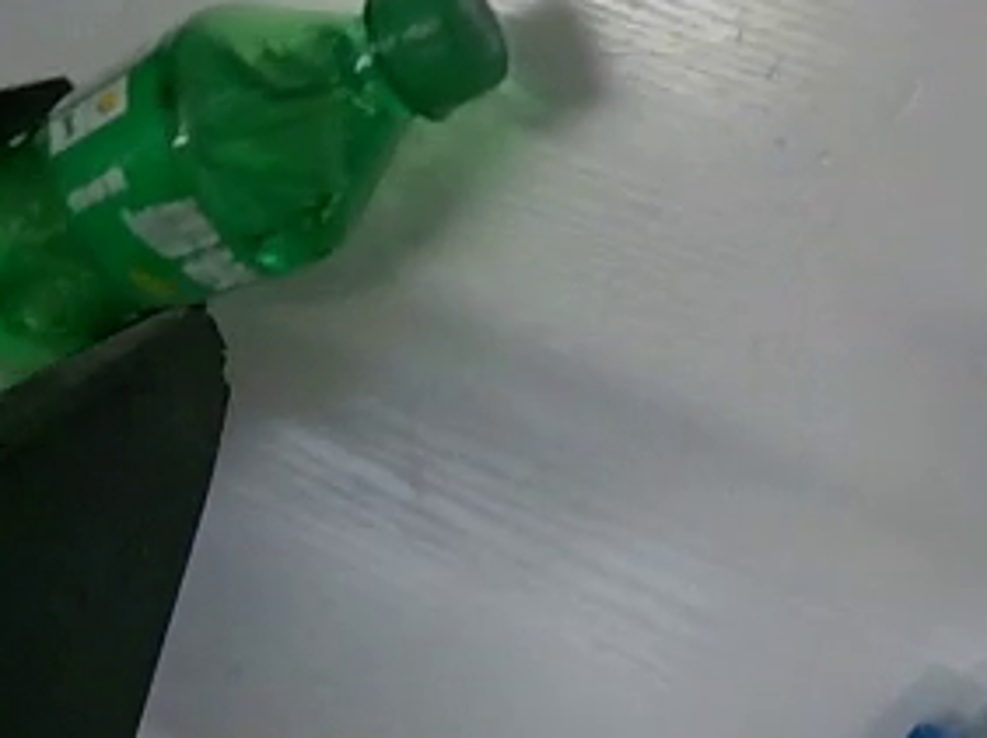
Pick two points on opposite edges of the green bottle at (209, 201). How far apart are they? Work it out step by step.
Real size ≈ 5.3 cm
Edges: (127, 71), (258, 278)
Size in the image = √((258 - 127)² + (278 - 71)²) = 245 px
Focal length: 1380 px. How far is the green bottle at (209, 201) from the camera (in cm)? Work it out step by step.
Depth = focal length · real size / size in the image = 1380 · 5.3 / 245 = 29.9 cm
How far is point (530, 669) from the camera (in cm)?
34.1
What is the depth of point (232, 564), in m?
0.37
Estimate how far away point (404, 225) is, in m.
0.35
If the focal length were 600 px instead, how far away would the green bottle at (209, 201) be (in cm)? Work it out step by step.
Depth = focal length · real size / size in the image = 600 · 5.3 / 245 = 13.0 cm
